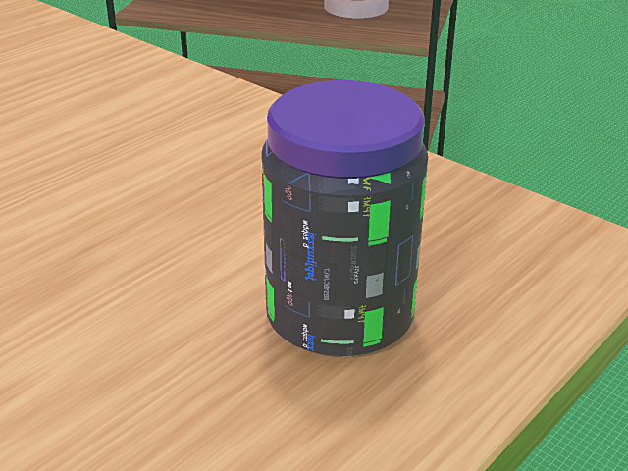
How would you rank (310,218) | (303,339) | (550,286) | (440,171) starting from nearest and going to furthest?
(310,218)
(303,339)
(550,286)
(440,171)

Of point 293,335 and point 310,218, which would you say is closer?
point 310,218

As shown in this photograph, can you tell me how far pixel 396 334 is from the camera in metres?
0.411

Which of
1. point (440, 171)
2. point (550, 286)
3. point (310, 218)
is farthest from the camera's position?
point (440, 171)

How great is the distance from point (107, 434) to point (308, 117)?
15.7 cm

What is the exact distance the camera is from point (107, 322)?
0.433 metres

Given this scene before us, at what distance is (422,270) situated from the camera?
47.0 cm

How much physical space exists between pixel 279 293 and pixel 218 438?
71 mm

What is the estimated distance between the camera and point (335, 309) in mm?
390

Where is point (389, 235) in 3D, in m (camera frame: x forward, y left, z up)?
(0.374, -0.032, 0.000)

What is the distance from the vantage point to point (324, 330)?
397 mm

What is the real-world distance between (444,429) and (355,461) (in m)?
0.042

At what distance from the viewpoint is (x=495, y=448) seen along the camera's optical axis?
0.366 meters

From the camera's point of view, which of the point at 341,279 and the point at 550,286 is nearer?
the point at 341,279

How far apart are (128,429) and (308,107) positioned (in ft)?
0.512

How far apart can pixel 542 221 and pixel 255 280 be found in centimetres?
17.2

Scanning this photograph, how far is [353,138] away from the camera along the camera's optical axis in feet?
1.164

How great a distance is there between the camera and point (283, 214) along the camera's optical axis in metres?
0.375

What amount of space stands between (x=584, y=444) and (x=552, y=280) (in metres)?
0.838

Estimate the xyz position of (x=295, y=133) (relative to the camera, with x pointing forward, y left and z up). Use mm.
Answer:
(358, 7, 41)

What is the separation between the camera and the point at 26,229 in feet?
1.642

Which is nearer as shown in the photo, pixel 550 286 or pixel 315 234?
pixel 315 234

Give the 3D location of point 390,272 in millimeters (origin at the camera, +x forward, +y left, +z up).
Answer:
(385, -33, -16)
